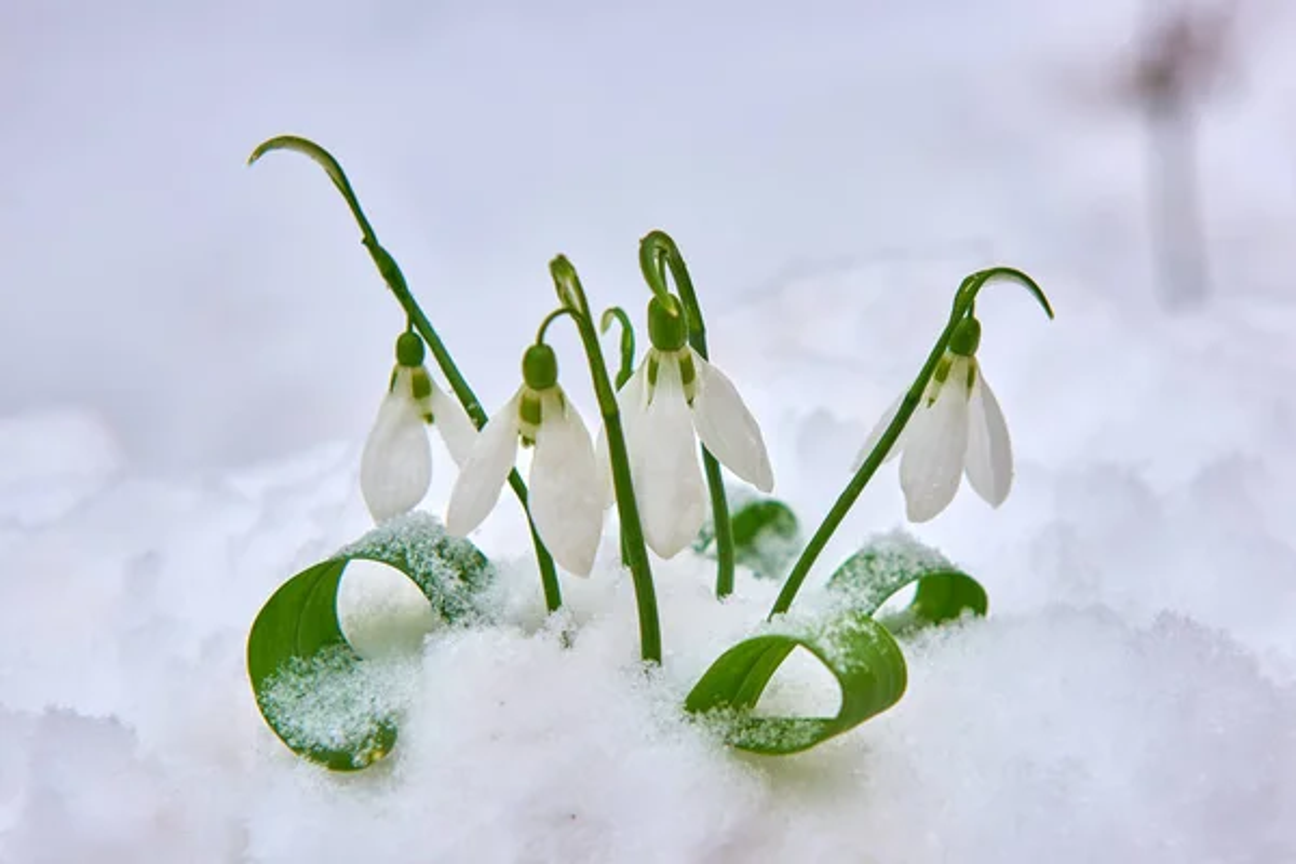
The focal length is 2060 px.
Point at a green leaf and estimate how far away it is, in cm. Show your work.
Pixel: (329, 666)
Endpoints: (279, 737), (443, 530)
Apparent size = √((443 - 279)² + (737 - 530)²) = 264 px
Actual size ≈ 3.0 cm
Distance = focal length × actual size / apparent size = 2060 × 3.0 / 264 = 23.4 cm
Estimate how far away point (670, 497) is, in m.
0.218
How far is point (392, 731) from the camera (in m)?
0.226
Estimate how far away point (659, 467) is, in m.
0.219
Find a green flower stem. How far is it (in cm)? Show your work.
Pixel: (422, 327)
Endpoints: (297, 137), (560, 608)
Apparent size = √((560 - 297)² + (608 - 137)²) = 539 px
Actual size ≈ 6.1 cm
Distance = focal length × actual size / apparent size = 2060 × 6.1 / 539 = 23.3 cm
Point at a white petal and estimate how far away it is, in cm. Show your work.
Pixel: (668, 467)
Endpoints: (664, 357), (672, 556)
Apparent size = √((672 - 664)² + (556 - 357)²) = 199 px
Actual size ≈ 2.1 cm
Distance = focal length × actual size / apparent size = 2060 × 2.1 / 199 = 21.7 cm
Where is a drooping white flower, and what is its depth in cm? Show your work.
Pixel: (675, 435)
Endpoints: (677, 316), (687, 545)
Apparent size = √((687 - 677)² + (545 - 316)²) = 229 px
Actual size ≈ 2.4 cm
Distance = focal length × actual size / apparent size = 2060 × 2.4 / 229 = 21.6 cm
